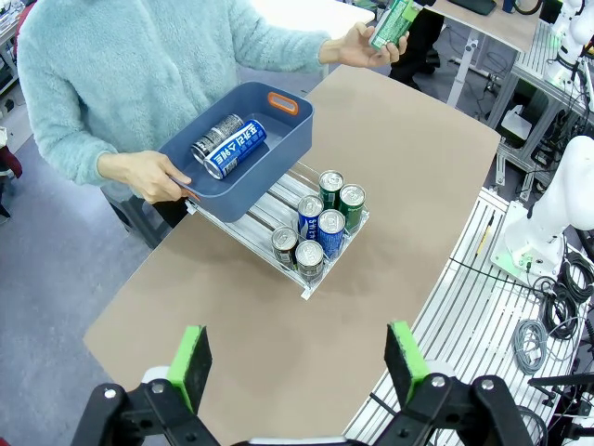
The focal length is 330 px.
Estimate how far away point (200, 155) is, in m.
0.63
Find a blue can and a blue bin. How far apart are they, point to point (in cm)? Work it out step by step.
Blue can: pixel (242, 143), depth ~ 62.4 cm
Blue bin: pixel (285, 115), depth ~ 68.2 cm
Difference across the image ~ 10.9 cm
Depth difference = 68.2 - 62.4 = 5.8 cm
Distance = sqrt(difference across the image**2 + depth difference**2) = sqrt(10.9**2 + 5.8**2) = 12.3 cm
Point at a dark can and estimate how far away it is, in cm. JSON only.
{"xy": [310, 208], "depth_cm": 64.3}
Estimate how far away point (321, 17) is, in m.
1.26
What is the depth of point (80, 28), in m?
0.45
